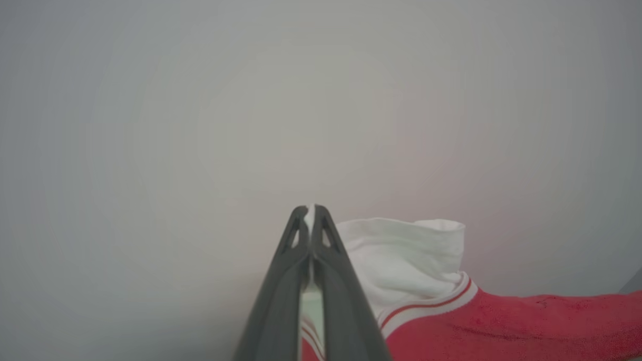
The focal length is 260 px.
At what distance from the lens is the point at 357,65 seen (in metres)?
0.279

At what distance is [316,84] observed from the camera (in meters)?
0.274

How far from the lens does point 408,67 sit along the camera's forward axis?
0.287 meters

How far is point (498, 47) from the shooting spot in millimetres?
293

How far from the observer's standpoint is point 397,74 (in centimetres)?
28.6

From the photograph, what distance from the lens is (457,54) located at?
292 millimetres

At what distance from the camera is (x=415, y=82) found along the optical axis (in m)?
0.288

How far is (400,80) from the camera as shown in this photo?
0.940ft
